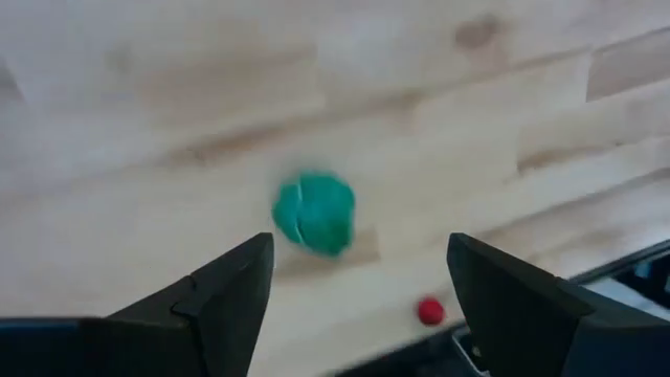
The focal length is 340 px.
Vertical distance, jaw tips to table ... 118mm
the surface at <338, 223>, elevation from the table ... 29mm
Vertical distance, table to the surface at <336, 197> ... 24mm
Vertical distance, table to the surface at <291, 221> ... 26mm
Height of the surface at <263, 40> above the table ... 0mm
